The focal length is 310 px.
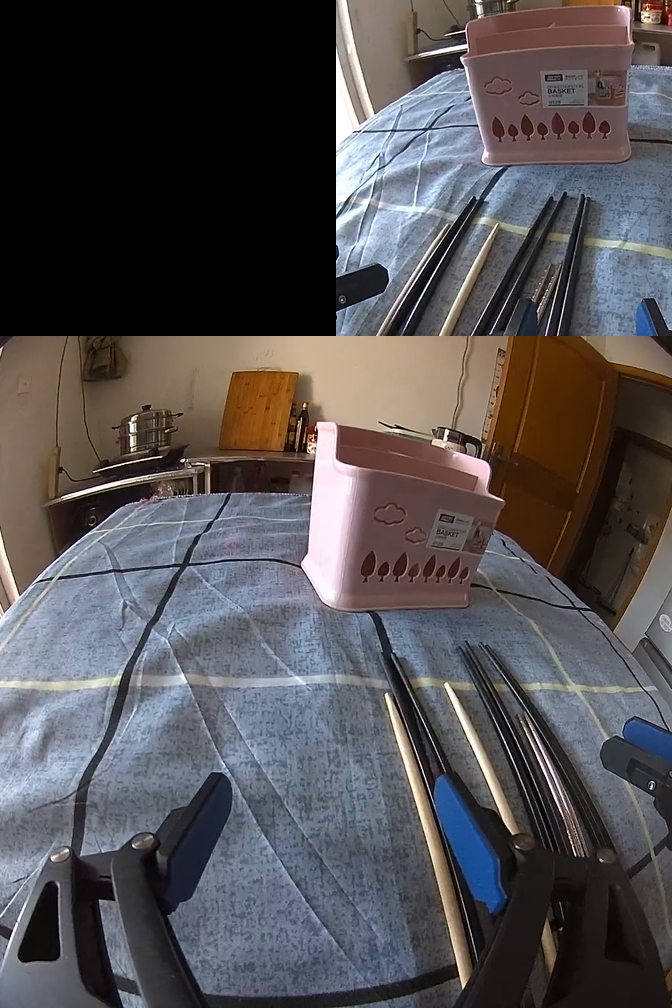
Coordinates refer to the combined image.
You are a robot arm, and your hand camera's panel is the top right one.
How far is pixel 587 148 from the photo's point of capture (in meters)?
0.273

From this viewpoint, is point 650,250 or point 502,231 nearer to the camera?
point 650,250

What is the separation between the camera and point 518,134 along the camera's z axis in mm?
283

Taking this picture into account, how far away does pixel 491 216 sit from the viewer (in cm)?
23.0

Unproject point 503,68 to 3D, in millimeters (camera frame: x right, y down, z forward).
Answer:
(-4, -83, 250)

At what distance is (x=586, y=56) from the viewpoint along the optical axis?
0.742 feet

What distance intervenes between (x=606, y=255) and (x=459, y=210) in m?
0.126

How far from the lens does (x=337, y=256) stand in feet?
0.735

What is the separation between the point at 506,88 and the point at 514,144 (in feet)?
0.185

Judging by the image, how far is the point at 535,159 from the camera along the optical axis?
0.287 meters

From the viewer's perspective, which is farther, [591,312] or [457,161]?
[457,161]

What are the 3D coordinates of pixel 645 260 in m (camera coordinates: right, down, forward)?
(0.085, 0.055, 0.165)

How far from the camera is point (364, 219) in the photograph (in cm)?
27.0

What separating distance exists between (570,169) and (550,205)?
0.048 m

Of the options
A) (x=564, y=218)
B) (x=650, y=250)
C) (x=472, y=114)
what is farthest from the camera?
(x=472, y=114)

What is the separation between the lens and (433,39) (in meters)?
1.611
